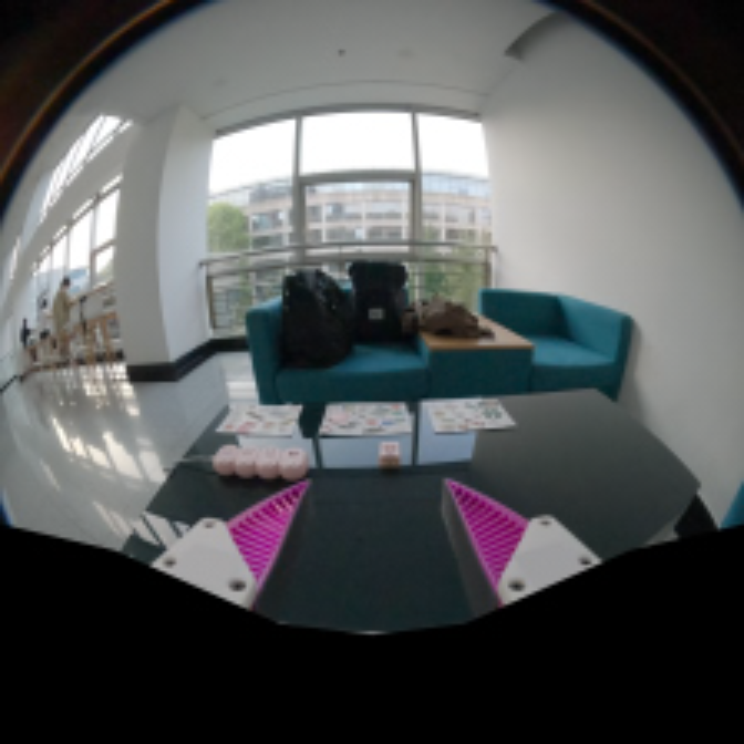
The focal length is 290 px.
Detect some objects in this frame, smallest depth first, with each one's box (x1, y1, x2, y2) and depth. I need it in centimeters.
- pink cube: [213, 445, 239, 475], 49.6 cm
- pink cube: [279, 448, 309, 482], 50.1 cm
- pink cube: [256, 448, 279, 478], 50.9 cm
- pink cube: [236, 448, 259, 478], 51.2 cm
- pink cube: [379, 442, 402, 468], 53.1 cm
- printed paper sheet: [216, 405, 302, 438], 71.1 cm
- printed paper sheet: [425, 399, 515, 435], 71.4 cm
- printed paper sheet: [319, 402, 412, 435], 71.9 cm
- black backpack: [282, 269, 355, 369], 106.4 cm
- wooden side table: [418, 316, 535, 399], 108.8 cm
- teal sofa: [246, 299, 428, 405], 110.4 cm
- brown bag: [402, 296, 492, 339], 115.7 cm
- teal sofa: [478, 289, 631, 399], 140.7 cm
- black backpack: [349, 262, 409, 342], 145.2 cm

